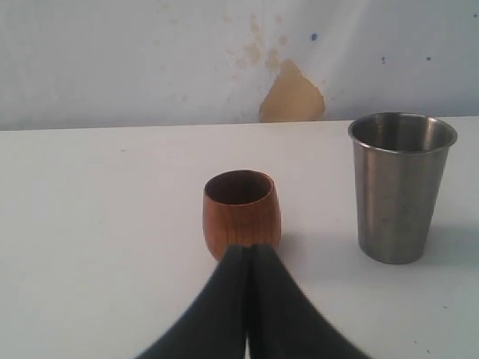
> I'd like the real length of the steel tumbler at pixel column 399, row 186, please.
About 142 millimetres.
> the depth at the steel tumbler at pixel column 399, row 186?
About 357 millimetres.
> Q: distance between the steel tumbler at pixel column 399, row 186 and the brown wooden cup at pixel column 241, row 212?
About 135 millimetres.
